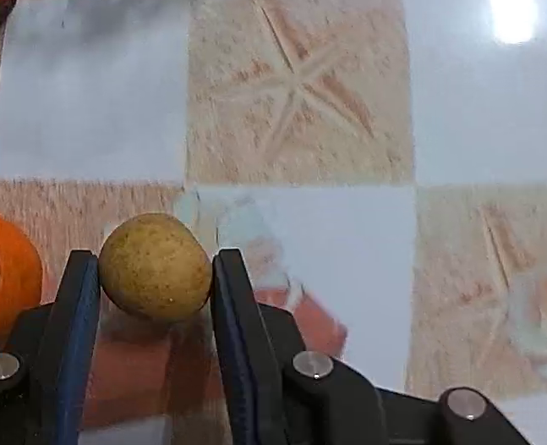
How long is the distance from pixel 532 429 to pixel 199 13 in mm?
168

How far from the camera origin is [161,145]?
148mm

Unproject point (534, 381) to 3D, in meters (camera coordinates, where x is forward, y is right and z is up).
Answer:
(0.142, 0.082, -0.051)

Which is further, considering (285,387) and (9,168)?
(9,168)

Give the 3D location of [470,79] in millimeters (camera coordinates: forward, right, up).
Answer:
(145, 61, 39)

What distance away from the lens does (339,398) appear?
0.074 metres

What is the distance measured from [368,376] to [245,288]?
0.062 metres

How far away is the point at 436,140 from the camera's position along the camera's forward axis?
14.5 cm

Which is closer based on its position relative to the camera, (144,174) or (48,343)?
(48,343)

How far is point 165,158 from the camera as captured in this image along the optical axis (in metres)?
0.148

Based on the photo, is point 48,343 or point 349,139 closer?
point 48,343

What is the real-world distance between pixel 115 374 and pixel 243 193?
0.066 m

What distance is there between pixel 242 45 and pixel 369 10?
0.133 feet

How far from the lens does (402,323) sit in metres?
0.144

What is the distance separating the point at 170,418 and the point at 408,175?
97 millimetres

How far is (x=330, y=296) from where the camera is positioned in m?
0.145

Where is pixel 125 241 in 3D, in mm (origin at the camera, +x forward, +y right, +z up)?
(110, -32, -4)

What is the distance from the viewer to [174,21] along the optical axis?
0.149 metres

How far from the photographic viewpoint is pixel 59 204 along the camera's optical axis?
149mm

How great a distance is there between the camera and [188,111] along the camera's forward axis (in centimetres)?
14.8

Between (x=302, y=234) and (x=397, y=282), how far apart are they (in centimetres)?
3.1
